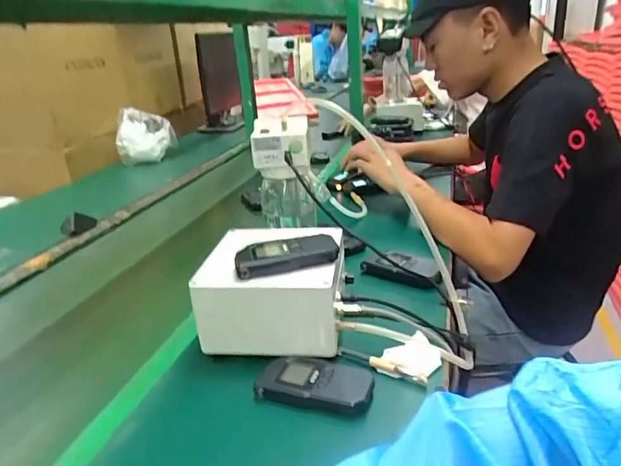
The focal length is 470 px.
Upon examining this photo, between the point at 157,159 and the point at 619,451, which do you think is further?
the point at 157,159

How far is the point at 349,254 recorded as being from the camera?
0.771 meters

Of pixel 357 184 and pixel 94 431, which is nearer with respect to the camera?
pixel 94 431

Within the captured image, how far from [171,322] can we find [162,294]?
56mm

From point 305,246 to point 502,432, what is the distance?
0.274 meters

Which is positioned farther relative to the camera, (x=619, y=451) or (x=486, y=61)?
(x=486, y=61)

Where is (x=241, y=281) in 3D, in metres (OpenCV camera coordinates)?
(-0.074, 0.052, 0.506)

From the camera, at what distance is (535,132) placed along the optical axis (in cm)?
77.2

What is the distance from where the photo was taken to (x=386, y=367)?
20.22 inches

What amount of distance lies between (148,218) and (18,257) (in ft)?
0.843

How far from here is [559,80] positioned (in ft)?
2.628

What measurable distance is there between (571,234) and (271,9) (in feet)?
2.760

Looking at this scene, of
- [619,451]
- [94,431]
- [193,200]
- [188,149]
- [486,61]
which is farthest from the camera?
[188,149]

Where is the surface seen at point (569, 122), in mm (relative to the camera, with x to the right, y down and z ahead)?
(426, -182, 773)

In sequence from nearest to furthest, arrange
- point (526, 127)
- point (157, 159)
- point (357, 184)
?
point (526, 127)
point (357, 184)
point (157, 159)

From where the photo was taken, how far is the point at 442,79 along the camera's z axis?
0.922m

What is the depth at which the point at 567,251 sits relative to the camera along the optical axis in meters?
0.819

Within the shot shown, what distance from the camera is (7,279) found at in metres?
0.787

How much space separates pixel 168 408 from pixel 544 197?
61.8 centimetres

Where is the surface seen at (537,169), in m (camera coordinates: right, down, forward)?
(0.345, -0.097, 0.715)

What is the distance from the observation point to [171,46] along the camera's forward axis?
1.703m

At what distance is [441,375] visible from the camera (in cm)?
50.9

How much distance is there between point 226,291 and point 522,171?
0.480m
